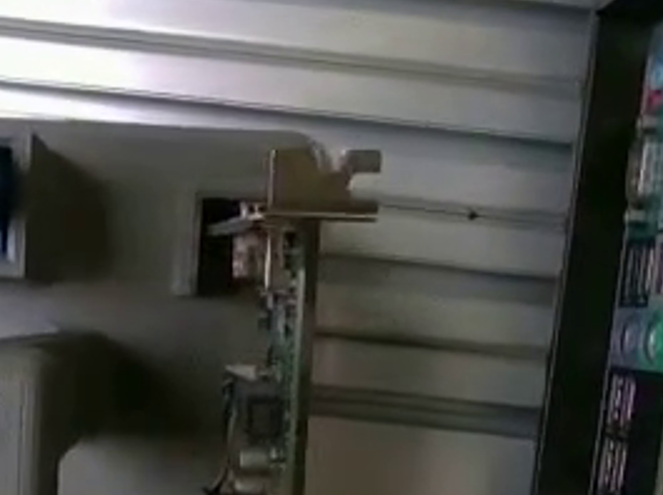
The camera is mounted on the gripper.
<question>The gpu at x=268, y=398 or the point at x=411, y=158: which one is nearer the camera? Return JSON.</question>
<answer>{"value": "gpu at x=268, y=398"}</answer>
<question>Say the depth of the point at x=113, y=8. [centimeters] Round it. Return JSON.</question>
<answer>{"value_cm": 30}</answer>
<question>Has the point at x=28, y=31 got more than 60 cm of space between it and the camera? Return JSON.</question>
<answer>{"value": false}</answer>
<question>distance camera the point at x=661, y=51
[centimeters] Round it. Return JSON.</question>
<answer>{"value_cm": 29}</answer>
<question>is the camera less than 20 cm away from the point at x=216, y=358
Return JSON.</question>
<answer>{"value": false}</answer>
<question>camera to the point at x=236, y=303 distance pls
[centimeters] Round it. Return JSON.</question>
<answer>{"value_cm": 29}</answer>
